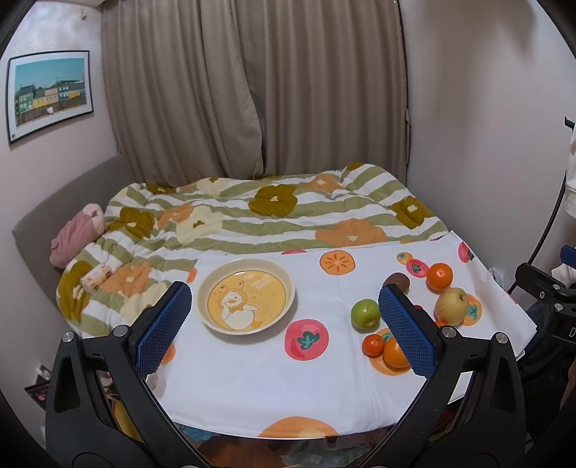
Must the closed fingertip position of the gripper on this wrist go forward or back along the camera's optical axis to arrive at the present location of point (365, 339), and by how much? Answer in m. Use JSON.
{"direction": "forward", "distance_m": 0.170}

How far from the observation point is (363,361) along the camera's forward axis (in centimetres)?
28.6

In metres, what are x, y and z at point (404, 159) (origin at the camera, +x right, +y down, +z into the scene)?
(0.853, -0.442, 1.388)

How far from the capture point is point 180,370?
0.28 m

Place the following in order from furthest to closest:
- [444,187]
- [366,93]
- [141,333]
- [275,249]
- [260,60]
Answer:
1. [366,93]
2. [260,60]
3. [444,187]
4. [275,249]
5. [141,333]

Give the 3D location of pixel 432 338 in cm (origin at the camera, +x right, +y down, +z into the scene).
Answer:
(5.5, 4.4, 6.0)

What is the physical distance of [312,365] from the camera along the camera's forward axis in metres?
0.29

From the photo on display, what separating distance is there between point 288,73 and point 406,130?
0.88m

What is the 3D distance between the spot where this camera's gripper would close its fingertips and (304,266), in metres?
0.38

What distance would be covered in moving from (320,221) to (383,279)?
21.41 inches

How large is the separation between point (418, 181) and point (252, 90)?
1246 mm

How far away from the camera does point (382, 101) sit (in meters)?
1.23

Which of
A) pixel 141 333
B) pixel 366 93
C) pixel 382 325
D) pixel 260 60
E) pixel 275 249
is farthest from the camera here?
pixel 366 93

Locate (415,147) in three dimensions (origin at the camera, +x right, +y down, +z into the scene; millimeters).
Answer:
(886, -500, 1263)

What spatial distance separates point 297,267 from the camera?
1.630ft

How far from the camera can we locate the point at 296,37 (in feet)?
3.30

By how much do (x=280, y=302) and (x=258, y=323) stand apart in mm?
61

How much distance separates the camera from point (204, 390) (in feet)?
0.84

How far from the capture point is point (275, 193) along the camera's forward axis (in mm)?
1159

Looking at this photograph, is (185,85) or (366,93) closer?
(185,85)

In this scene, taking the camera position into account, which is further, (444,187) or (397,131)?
(397,131)

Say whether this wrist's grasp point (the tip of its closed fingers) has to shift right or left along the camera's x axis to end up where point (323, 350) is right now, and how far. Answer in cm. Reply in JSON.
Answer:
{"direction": "right", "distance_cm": 6.3}

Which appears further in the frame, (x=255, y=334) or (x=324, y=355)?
(x=255, y=334)

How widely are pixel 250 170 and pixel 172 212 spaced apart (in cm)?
54.8

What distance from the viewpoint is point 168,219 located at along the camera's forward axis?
107.5cm

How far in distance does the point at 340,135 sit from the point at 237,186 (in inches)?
29.94

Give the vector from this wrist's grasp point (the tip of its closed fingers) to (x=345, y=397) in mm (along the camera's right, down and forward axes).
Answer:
(87, 223, 108)
